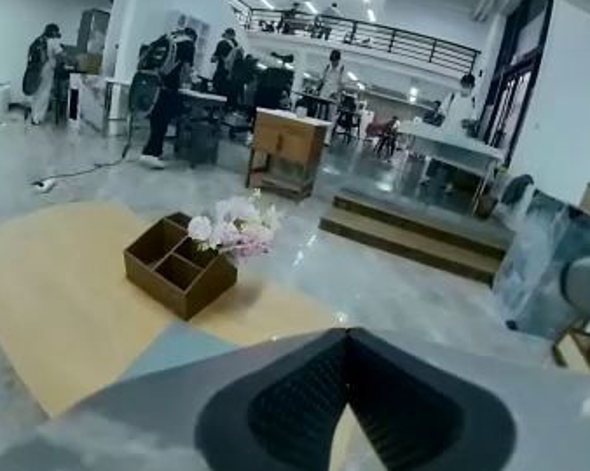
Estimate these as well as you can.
What depth would a depth sensor at the camera report for the spot at (452, 231) in meters? Just the number. -> 1.95
From where this photo was taken, how far away is the spot at (180, 286) in meters? Just the number. -> 0.54
how far between the spot at (285, 117) and the spot at (149, 339)
(in meters) Just the number. -> 1.97
The spot at (166, 61) vs the spot at (149, 339), which is nearer the lens? -> spot at (149, 339)
what depth is the spot at (535, 89) at
(in meters) Just the number. -> 2.06
